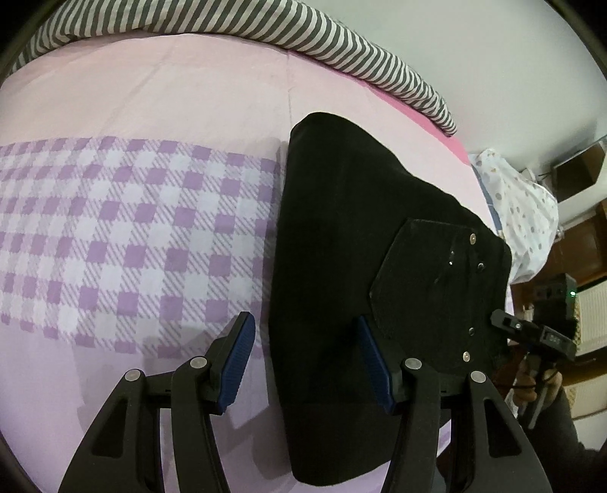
Estimate the distance from the camera to pixel column 159, row 194. Measure in cm. Roughly is fine.
Answer: 12 centimetres
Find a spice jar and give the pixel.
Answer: not in this picture
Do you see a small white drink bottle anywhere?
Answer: no
